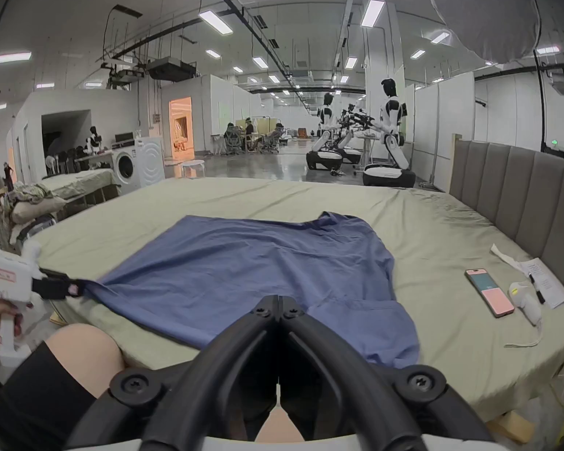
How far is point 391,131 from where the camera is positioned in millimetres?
2113

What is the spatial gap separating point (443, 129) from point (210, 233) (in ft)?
11.781

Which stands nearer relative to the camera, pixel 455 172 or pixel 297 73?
pixel 455 172

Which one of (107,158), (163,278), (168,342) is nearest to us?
(168,342)

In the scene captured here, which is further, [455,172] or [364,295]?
[455,172]

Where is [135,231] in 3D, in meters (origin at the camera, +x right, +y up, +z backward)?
(-0.486, -0.027, -0.579)

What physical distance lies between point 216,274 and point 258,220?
28.0 cm

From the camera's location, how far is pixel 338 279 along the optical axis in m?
0.393

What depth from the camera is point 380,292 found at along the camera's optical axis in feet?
1.144

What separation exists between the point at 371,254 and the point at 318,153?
12.353 ft

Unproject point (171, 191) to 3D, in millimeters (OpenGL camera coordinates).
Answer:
(-608, 180, -1030)

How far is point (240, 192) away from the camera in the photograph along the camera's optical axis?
97.7cm

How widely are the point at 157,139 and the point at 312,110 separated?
21.703 ft

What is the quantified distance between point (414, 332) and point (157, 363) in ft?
1.216

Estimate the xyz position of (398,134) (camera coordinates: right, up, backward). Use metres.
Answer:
(1.554, 1.172, -2.288)

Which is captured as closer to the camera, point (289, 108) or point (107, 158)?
point (107, 158)

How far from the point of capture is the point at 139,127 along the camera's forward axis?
241.83 inches

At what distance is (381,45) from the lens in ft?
13.338

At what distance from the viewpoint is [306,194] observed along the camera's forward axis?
3.126 feet

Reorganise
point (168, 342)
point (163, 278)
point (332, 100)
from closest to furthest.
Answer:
point (168, 342), point (163, 278), point (332, 100)

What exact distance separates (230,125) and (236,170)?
3055 mm

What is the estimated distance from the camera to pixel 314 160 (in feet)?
12.898

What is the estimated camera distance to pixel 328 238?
0.555 metres
